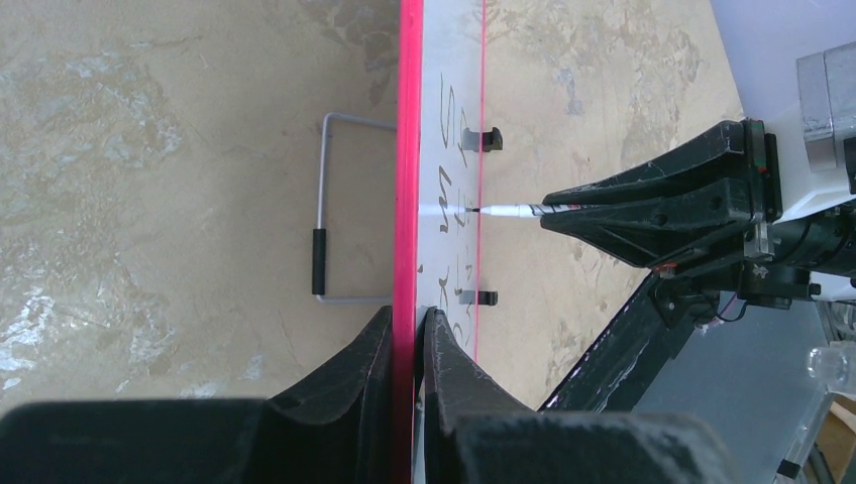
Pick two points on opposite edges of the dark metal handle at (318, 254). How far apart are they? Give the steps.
True size ≈ 5.3 cm
Endpoints: (318, 229), (318, 294)
Size in the image = 294 - 229 = 65 px
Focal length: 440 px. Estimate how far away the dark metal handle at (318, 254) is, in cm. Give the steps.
Distance = focal length * true size / size in the image = 440 * 5.3 / 65 = 35.9 cm
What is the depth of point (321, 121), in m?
0.351
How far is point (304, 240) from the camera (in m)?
0.346
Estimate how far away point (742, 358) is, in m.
0.704
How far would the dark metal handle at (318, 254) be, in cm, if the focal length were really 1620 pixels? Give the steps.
Distance = focal length * true size / size in the image = 1620 * 5.3 / 65 = 132.1 cm
